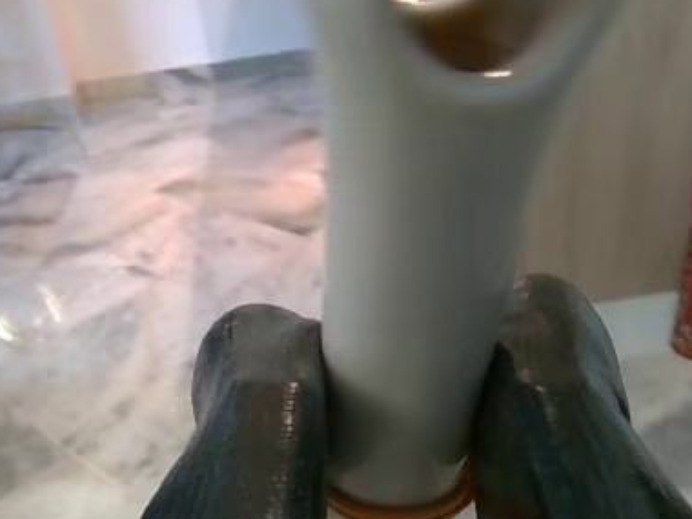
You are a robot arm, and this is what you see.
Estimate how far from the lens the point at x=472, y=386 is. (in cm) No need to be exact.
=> 8
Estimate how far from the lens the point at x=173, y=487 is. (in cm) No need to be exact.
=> 7
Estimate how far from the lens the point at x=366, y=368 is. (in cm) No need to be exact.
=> 8
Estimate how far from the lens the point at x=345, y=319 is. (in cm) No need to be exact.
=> 8
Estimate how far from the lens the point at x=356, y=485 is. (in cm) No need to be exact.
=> 9
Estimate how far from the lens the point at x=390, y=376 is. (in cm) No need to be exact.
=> 8
